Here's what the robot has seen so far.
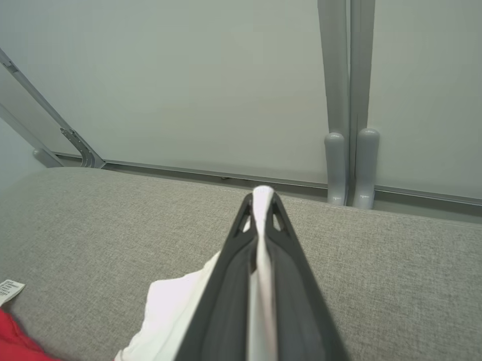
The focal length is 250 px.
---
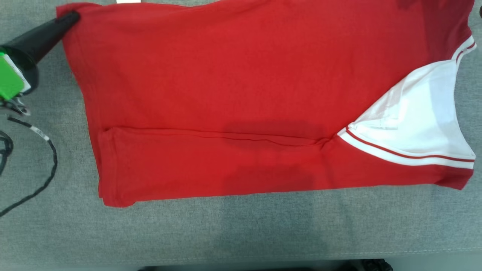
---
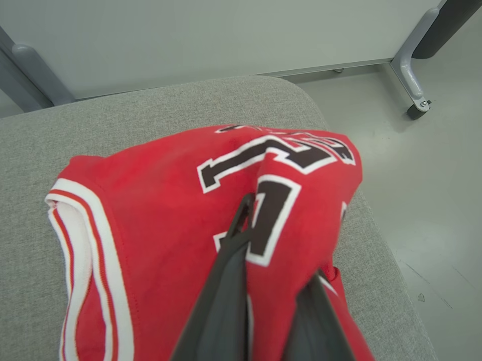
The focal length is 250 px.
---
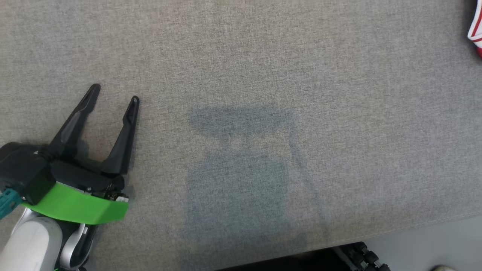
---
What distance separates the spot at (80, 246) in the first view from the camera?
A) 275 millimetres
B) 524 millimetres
A
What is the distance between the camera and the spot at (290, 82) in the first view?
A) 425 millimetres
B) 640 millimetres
A
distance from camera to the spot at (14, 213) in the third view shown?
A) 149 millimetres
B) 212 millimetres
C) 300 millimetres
B
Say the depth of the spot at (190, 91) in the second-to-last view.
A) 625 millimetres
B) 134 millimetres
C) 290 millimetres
C
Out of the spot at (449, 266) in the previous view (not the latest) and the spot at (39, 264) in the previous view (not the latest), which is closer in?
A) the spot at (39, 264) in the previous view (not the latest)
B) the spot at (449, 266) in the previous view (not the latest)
A
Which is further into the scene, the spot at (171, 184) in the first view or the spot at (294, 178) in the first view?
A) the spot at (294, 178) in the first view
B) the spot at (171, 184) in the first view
A
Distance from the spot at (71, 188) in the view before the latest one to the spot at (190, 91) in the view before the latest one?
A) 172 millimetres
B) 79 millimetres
A
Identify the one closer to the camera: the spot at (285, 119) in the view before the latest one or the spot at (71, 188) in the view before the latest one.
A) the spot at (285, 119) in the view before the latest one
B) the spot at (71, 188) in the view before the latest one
B
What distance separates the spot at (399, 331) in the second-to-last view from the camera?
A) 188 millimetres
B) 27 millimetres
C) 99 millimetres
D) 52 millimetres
A
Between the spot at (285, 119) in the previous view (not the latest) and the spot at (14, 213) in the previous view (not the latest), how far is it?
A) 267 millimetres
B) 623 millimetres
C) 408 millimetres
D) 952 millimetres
A
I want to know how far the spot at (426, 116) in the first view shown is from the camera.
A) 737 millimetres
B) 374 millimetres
B
